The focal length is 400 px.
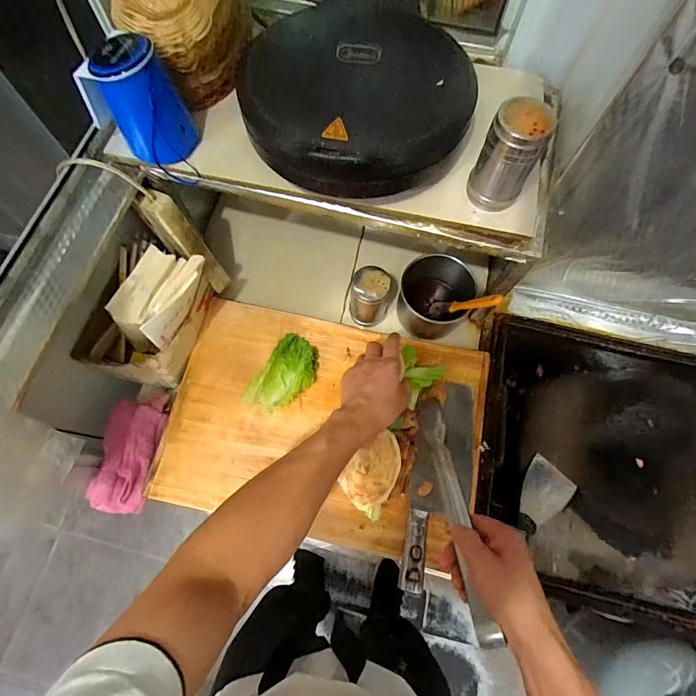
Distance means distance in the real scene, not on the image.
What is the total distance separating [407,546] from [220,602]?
0.320 m

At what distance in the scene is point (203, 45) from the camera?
48.4 cm

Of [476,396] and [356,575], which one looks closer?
[476,396]

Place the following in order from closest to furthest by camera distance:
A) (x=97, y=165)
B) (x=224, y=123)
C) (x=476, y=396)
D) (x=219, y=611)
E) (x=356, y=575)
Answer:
(x=219, y=611) → (x=97, y=165) → (x=224, y=123) → (x=476, y=396) → (x=356, y=575)

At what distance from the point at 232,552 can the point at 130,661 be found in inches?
3.93

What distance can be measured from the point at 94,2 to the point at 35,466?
553 millimetres

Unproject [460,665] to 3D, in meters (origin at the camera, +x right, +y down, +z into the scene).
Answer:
(0.338, 0.956, 1.193)

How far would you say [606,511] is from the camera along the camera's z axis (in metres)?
0.611

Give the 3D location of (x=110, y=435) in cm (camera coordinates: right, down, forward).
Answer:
(-36.3, 13.3, 60.4)

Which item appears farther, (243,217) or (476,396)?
(243,217)

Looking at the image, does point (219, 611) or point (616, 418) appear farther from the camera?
point (616, 418)

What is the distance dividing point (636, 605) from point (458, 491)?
343mm

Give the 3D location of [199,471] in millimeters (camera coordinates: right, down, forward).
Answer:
(-225, 187, 599)

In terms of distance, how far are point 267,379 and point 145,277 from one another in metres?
0.231

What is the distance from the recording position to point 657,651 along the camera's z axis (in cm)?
81.3

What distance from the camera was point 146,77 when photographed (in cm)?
43.8

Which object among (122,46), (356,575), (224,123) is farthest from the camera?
(356,575)

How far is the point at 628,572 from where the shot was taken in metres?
0.576

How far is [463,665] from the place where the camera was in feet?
3.918

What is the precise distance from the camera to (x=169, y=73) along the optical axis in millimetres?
469

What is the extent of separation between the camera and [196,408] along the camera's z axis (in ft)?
2.048

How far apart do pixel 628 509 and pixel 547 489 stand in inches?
5.11

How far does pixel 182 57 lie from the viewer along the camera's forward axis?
47.1 centimetres
